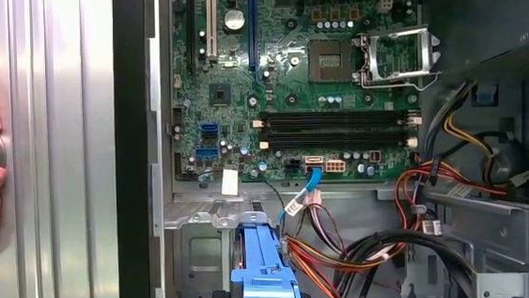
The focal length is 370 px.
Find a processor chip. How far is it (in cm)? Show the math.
Pixel: (328, 56)
Endpoints: (309, 61), (350, 61)
Span in the image = 350 - 309 = 41 px
Physical span ≈ 3.9 cm
Distance = focal length * physical span / span in the image = 370 * 3.9 / 41 = 35.2 cm
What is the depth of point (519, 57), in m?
0.267
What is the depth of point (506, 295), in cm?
22.3
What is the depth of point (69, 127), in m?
0.396
